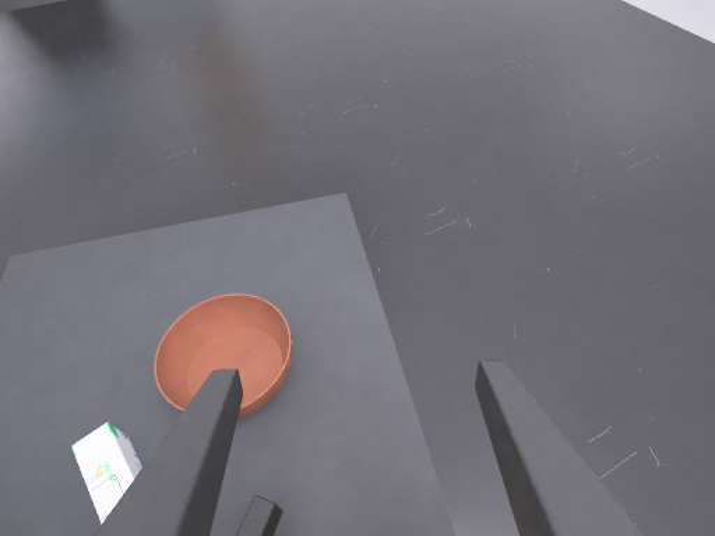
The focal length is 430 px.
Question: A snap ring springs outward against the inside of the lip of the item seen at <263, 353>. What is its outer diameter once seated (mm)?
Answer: 96 millimetres

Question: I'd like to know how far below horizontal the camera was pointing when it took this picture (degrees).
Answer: 51°

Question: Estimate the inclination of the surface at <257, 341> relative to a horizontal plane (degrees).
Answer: 0°

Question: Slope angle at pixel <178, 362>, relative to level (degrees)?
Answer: 64°

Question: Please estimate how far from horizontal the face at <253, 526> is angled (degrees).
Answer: 0°

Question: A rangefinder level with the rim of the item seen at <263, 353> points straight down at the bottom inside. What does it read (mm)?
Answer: 32 millimetres

